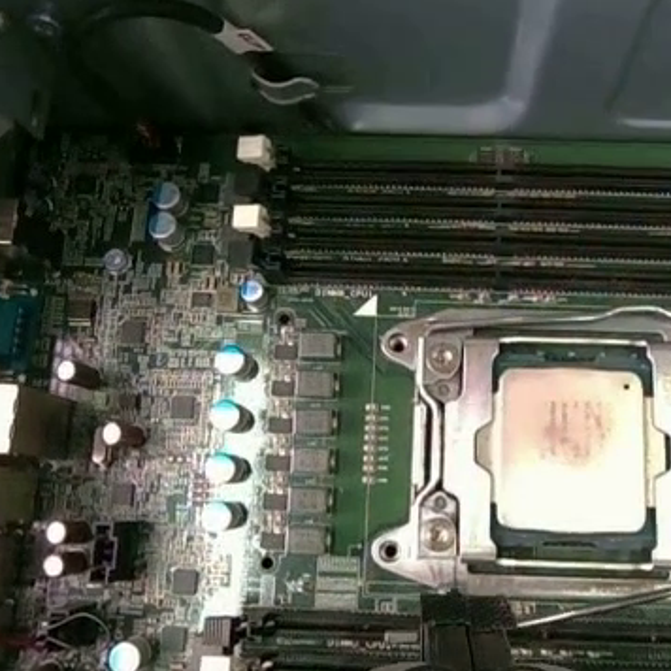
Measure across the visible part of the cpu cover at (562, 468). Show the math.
True span ≈ 7.4 cm
Opposite edges: (561, 318), (563, 598)
Span in the image = √((563 − 561)² + (598 − 318)²) = 280 px
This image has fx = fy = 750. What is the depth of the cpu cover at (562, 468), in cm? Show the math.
Depth = focal length × true span / span in the image = 750 × 7.4 / 280 = 19.8 cm
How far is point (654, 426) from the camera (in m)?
0.195
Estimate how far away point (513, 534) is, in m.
0.192
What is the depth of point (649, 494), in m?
0.192
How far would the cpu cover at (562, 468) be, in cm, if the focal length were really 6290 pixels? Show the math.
Depth = focal length × true span / span in the image = 6290 × 7.4 / 280 = 166.2 cm
